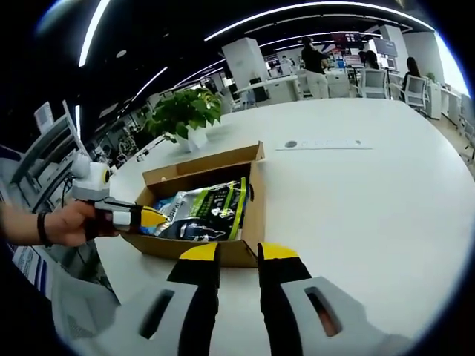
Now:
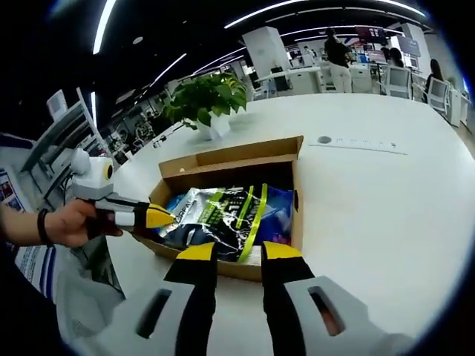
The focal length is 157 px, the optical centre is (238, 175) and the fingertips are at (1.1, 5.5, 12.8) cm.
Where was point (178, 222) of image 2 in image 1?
[170, 221]
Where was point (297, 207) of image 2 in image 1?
[254, 198]
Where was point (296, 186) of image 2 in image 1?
[252, 183]
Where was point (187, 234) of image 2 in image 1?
[179, 230]
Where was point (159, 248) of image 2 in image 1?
[150, 246]
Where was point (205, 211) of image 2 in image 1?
[194, 206]
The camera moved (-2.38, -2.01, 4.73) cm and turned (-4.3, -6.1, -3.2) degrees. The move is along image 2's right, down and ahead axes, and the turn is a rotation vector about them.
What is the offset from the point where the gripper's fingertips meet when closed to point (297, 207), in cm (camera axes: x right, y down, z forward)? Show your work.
Same point in image 1: (254, 198)
Lens distortion: too large to triangulate
Depth ~ 17.3 cm
Right of the camera ~ 7.0 cm
Down from the camera ~ 3.8 cm
From the fingertips = (right, down, depth) - fingertips = (7.0, 3.8, 17.3) - (1.1, 5.5, 12.8) = (5.9, -1.7, 4.5) cm
Is that point where the fingertips would close? no
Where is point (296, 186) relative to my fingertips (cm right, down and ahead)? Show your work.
Same point in image 1: (252, 183)
Lens distortion: too large to triangulate
Depth ~ 17.9 cm
Right of the camera ~ 7.0 cm
Down from the camera ~ 1.4 cm
From the fingertips = (right, down, depth) - fingertips = (7.0, 1.4, 17.9) - (1.1, 5.5, 12.8) = (5.9, -4.1, 5.1) cm
Is that point where the fingertips would close? no
